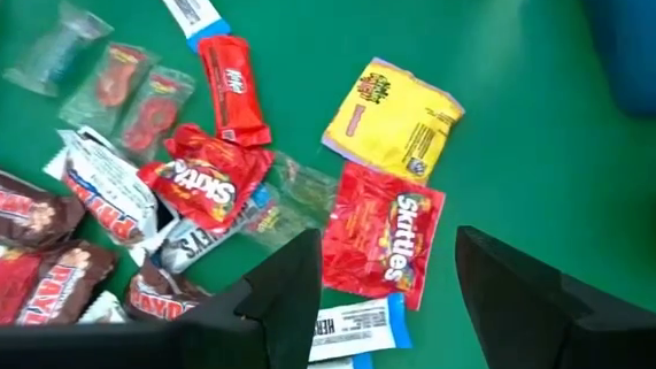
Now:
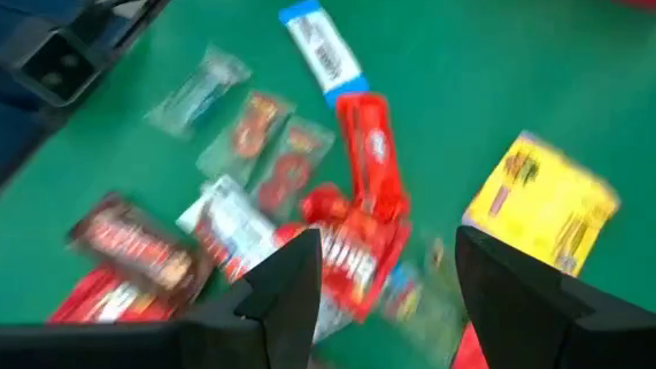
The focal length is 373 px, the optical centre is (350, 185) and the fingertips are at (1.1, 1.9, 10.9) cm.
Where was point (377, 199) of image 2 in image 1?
[239, 131]
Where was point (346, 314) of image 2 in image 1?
[211, 237]
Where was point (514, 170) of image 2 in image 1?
[366, 93]
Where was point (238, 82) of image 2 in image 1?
[100, 36]
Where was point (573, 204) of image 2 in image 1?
[421, 116]
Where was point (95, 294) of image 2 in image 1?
out of view
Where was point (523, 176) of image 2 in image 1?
[375, 97]
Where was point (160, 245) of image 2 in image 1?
[23, 195]
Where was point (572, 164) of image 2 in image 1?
[419, 83]
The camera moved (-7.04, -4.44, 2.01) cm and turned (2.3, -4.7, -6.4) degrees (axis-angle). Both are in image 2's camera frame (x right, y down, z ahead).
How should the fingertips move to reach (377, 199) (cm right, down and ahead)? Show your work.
Same point in image 1: (239, 131)
Lens distortion: small
Without the rotation = (239, 131) rotated by (-2.3, 4.7, 6.4) degrees = (278, 137)
Parallax in x = 278 - 377 = -99 px
Pixels from centre = 278 - 350 = -72 px
Depth = (focal length * move right - pixels from centre * move ahead) / parallax = (373 * (-7.04) - (-72) * 2.01) / (-99) = (-2625.92 - (-144.72)) / (-99) = -2481.2 / (-99) = 25.1 cm
Right of the camera = (x - centre x) * depth / focal length = (377 - 350) * 25.1 / 373 = 1.8 cm
Down from the camera = (y - centre y) * depth / focal length = (199 - 185) * 25.1 / 373 = 0.9 cm
Offset = (right, down, depth) - fingertips = (1.8, 0.9, 25.1) - (1.1, 1.9, 10.9) = (0.7, -1.0, 14.2) cm
Between the fingers? no
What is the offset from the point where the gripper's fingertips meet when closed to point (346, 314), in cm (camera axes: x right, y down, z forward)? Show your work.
Same point in image 1: (211, 237)
Lens distortion: small
Without the rotation = (211, 237) rotated by (-2.3, 4.7, 6.4) degrees = (239, 237)
Parallax in x = 239 - 346 = -107 px
Pixels from centre = 239 - 350 = -111 px
Depth = (focal length * move right - pixels from centre * move ahead) / parallax = (373 * (-7.04) - (-111) * 2.01) / (-107) = (-2625.92 - (-223.11)) / (-107) = -2402.81 / (-107) = 22.5 cm
Right of the camera = (x - centre x) * depth / focal length = (346 - 350) * 22.5 / 373 = -0.2 cm
Down from the camera = (y - centre y) * depth / focal length = (314 - 185) * 22.5 / 373 = 7.8 cm
Offset = (right, down, depth) - fingertips = (-0.2, 7.8, 22.5) - (1.1, 1.9, 10.9) = (-1.3, 5.9, 11.6) cm
Between the fingers? no
